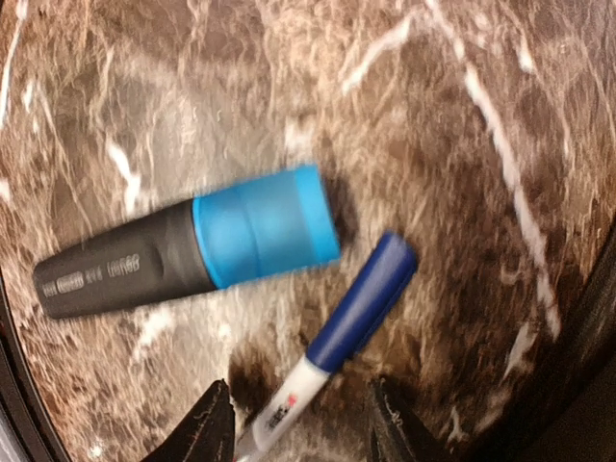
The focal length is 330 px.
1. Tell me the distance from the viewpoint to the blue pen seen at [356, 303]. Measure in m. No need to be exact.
0.09 m or so.
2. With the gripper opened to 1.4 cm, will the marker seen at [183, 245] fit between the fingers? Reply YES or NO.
NO
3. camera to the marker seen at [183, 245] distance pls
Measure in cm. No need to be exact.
Roughly 8 cm.
